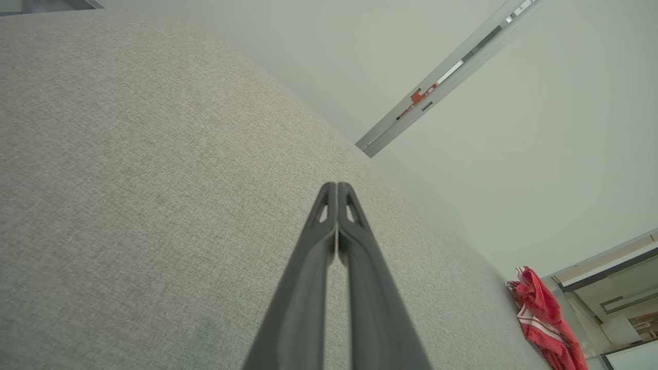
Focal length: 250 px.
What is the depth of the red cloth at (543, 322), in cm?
47.0
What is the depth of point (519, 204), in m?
0.871
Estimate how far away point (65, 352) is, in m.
0.116
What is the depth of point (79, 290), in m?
0.131
